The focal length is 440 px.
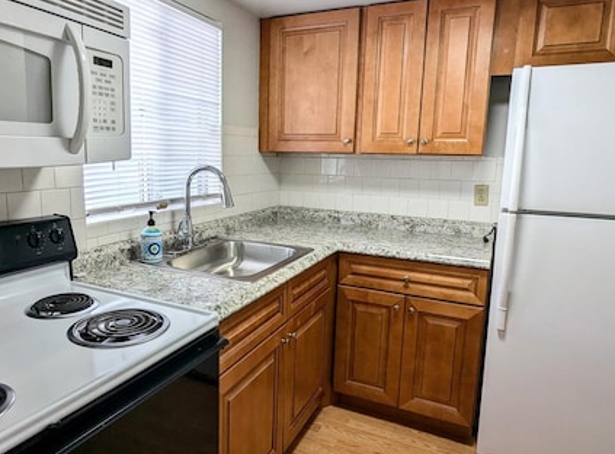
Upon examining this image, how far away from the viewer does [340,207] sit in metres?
2.78

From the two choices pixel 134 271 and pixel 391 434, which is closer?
pixel 134 271

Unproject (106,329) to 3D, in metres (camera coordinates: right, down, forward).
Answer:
(-0.49, 0.25, 1.02)

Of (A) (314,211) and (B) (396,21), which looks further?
(A) (314,211)

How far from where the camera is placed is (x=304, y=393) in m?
2.05

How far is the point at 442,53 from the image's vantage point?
7.24 feet

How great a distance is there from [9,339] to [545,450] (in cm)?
203

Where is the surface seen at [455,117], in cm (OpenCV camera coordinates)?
(73, -55, 223)

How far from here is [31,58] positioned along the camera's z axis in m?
0.92

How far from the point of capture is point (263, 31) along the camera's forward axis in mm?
2534

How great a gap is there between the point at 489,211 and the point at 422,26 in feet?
3.42

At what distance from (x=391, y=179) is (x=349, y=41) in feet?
2.71

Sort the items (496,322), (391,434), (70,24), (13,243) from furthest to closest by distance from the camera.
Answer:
(391,434) → (496,322) → (13,243) → (70,24)

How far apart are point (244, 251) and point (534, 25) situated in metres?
1.70

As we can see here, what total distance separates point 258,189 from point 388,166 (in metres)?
0.81

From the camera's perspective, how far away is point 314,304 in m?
2.03

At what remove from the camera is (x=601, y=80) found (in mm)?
1633

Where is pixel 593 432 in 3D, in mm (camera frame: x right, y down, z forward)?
(1119, 808, 1834)

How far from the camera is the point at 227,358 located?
4.40ft

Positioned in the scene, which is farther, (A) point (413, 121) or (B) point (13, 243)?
(A) point (413, 121)

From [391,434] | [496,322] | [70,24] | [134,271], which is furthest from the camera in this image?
[391,434]

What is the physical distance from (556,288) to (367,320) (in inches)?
33.1

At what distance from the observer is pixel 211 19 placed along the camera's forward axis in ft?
6.99
